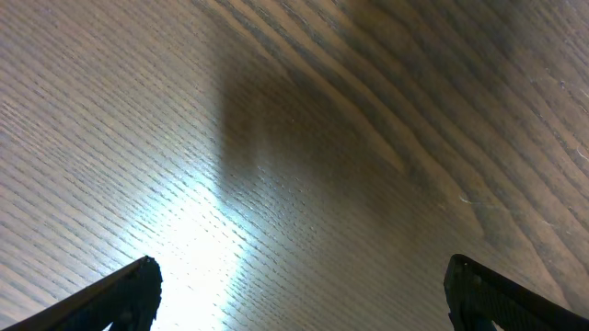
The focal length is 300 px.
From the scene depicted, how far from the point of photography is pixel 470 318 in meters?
0.08

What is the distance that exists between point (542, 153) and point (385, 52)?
106 mm

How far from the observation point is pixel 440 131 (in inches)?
6.26

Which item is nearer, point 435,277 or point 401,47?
point 401,47

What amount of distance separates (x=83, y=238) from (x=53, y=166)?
40 millimetres

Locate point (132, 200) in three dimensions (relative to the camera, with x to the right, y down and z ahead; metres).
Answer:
(-0.086, 0.018, 0.155)

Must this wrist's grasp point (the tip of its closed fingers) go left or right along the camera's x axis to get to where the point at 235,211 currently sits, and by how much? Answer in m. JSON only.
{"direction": "left", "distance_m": 0.032}

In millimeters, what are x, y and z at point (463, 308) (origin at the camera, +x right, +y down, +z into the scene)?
(45, 38, 80)

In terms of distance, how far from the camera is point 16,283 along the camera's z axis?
158mm

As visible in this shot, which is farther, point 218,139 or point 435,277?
point 435,277

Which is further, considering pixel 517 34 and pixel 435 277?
pixel 435 277

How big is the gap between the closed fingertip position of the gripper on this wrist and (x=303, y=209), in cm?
6.7

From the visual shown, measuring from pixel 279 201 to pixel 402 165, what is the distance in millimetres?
69

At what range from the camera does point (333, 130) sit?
0.509ft

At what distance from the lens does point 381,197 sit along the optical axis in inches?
6.43

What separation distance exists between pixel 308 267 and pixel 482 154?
11.5 cm

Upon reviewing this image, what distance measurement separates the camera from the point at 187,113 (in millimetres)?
149

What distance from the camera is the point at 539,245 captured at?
0.17 metres

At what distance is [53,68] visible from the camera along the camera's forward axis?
14.1cm

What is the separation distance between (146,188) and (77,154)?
0.122ft

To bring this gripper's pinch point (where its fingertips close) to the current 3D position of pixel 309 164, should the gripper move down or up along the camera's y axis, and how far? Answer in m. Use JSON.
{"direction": "up", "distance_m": 0.035}

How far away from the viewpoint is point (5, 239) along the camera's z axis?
6.05 inches

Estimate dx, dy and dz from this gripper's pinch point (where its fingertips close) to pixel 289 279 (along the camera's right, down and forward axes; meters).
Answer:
(-0.003, 0.030, 0.073)

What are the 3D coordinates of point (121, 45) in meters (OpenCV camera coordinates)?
(-0.084, -0.058, 0.142)

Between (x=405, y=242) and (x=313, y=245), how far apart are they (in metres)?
0.05
